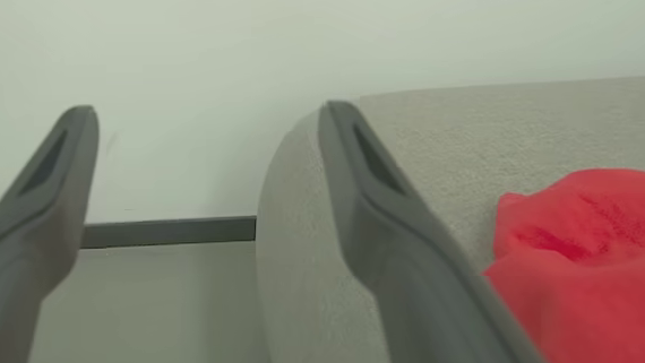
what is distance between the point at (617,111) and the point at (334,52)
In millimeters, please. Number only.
350
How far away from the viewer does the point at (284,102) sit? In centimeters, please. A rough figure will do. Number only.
81
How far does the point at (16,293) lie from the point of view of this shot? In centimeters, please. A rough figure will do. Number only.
7
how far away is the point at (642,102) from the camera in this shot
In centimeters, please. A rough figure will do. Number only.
57
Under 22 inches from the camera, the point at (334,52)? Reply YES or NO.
NO
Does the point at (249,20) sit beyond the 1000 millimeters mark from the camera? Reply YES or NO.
NO
